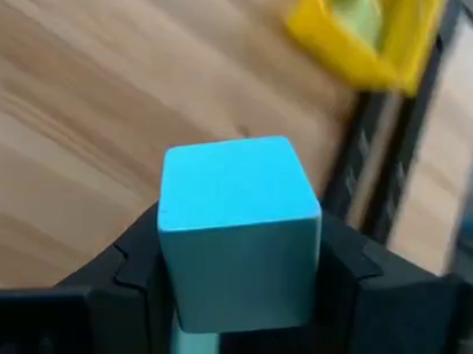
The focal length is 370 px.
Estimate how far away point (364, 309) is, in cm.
5.8
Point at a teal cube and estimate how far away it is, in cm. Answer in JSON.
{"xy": [240, 217], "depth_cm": 7.2}
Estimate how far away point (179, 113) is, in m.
0.276
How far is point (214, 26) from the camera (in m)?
0.294
